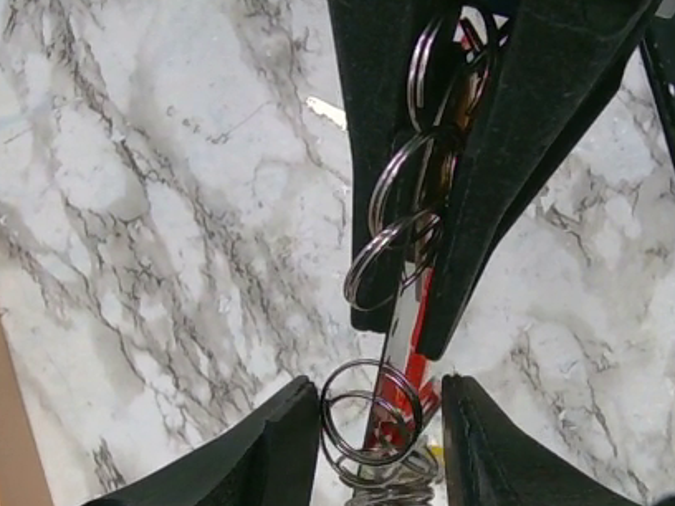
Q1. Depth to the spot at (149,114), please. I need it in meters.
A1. The camera is 0.415 m from the spot at (149,114).

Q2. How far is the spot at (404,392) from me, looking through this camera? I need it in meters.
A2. Looks like 0.137 m.

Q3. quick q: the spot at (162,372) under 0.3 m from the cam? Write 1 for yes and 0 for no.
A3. 0

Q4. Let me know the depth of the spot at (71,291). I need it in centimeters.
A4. 42.0 cm, roughly.

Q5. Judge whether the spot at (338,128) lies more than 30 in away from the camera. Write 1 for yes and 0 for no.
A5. 0

